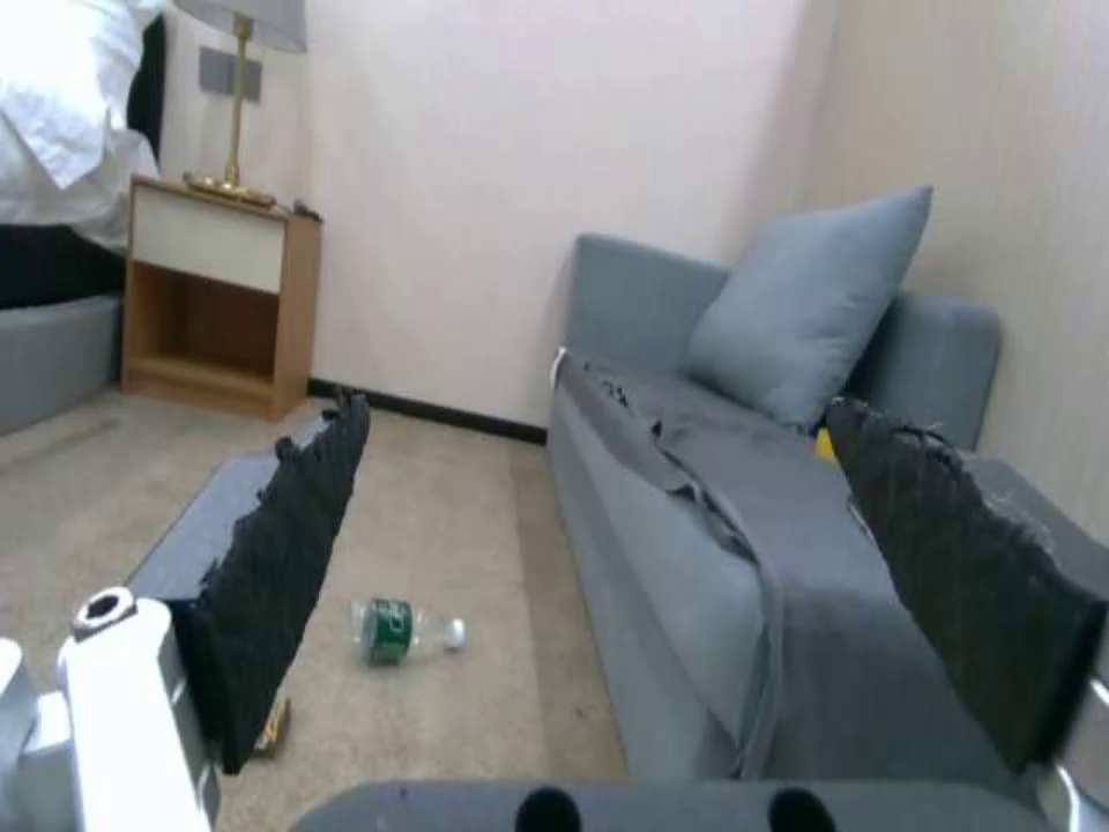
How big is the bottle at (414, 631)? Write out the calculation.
Actual size ≈ 16.4 cm
Edges: (354, 631), (464, 631)
Apparent size = 464 − 354 = 110 px
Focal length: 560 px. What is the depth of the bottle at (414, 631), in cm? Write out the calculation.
Depth = focal length × actual size ÷ apparent size = 560 × 16.4 ÷ 110 = 83.5 cm
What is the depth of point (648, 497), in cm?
72.9
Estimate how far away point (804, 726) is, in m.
0.471
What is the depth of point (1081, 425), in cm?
98.1
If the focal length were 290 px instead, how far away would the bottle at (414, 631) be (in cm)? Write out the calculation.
Depth = focal length × actual size ÷ apparent size = 290 × 16.4 ÷ 110 = 43.2 cm
